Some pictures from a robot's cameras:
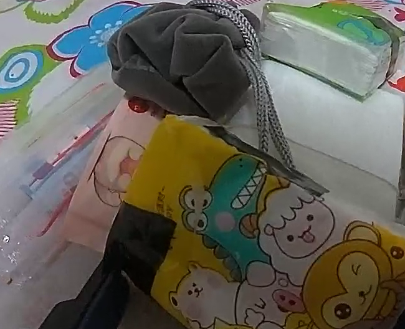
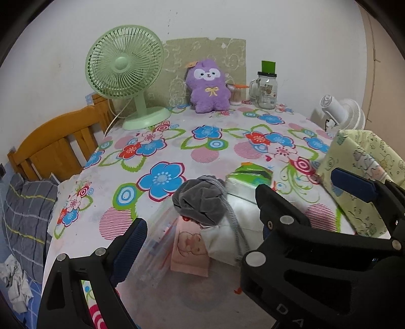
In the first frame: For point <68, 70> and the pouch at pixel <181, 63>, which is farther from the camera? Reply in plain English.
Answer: That's point <68, 70>.
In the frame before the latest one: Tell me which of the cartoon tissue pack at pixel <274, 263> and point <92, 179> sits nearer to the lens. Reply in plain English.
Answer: Going with the cartoon tissue pack at pixel <274, 263>.
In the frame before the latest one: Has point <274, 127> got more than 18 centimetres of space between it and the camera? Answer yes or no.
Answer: no
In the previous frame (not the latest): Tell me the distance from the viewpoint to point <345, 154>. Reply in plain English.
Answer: Depth: 12.4 centimetres.
